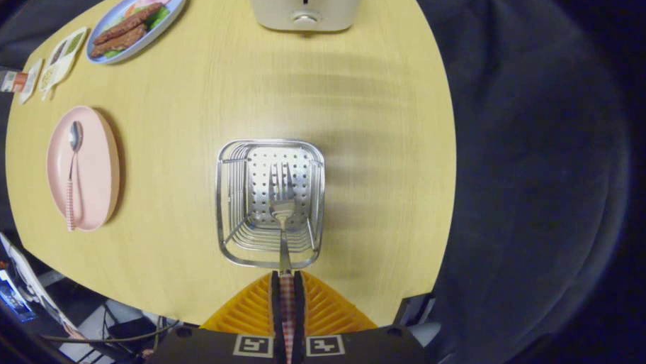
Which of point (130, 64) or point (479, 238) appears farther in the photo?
point (479, 238)

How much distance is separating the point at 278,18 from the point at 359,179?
24.3 cm

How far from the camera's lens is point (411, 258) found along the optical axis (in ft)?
0.962

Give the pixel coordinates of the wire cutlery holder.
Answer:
[231, 228]

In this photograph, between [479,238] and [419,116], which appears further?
[479,238]

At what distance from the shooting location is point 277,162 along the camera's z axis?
0.243 metres

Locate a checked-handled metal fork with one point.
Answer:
(282, 199)

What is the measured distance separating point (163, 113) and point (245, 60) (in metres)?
0.132

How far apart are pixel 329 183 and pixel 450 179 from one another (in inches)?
6.98

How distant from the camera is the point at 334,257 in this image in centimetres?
27.8

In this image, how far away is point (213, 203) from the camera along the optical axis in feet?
0.821

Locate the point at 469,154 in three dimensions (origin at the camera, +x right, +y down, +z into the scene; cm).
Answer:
(53.7, -10.8, 69.3)

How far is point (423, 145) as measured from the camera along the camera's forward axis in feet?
0.907

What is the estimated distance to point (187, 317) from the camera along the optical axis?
0.854 ft

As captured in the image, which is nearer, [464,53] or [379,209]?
[379,209]

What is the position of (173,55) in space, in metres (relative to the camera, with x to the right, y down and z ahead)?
(-0.199, -0.202, 0.216)

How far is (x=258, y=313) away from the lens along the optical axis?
0.284 feet

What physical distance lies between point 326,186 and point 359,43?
22.3 cm

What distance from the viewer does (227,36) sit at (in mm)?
225
